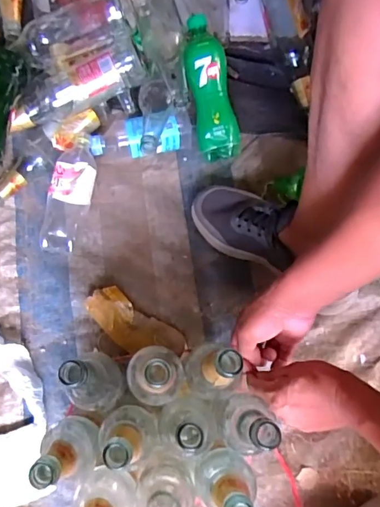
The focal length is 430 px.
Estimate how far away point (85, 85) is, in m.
0.644
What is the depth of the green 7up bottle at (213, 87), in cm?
69.3
